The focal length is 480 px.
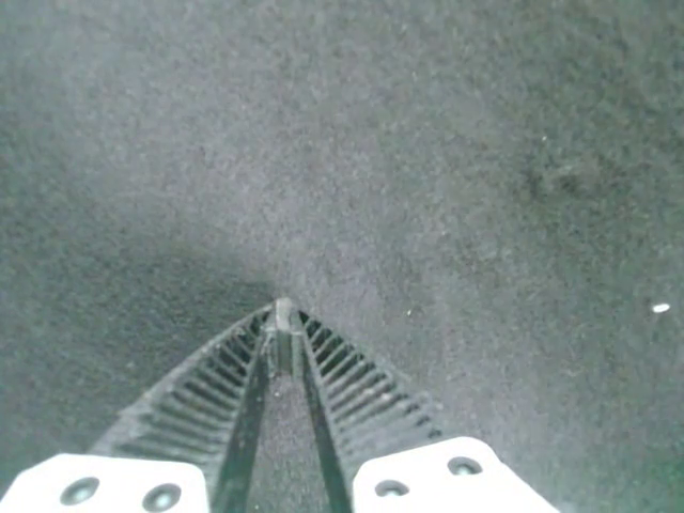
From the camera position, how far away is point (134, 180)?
0.500 feet

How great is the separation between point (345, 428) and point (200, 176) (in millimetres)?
98

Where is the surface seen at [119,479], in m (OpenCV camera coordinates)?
(-0.033, 0.033, 0.072)

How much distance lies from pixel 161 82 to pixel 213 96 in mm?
16

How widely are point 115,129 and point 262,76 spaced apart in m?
0.049

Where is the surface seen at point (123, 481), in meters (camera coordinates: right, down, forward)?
(-0.032, 0.034, 0.072)

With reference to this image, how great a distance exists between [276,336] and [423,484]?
0.182 ft

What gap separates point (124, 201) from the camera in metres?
0.152

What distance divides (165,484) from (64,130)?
0.117 meters

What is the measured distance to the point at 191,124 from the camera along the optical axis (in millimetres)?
155

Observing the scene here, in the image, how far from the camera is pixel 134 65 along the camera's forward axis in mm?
148

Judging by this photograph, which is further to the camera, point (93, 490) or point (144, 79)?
point (144, 79)

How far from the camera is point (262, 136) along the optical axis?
0.523 ft

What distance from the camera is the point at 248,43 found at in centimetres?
15.3

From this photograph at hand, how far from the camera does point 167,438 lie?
0.086 metres

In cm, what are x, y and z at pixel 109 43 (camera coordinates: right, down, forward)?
(-6.9, -6.3, 14.4)

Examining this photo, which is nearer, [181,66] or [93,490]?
[93,490]

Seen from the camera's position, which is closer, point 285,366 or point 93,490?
point 93,490

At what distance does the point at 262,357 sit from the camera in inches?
4.44

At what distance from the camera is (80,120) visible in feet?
0.481

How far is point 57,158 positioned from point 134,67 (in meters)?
0.036
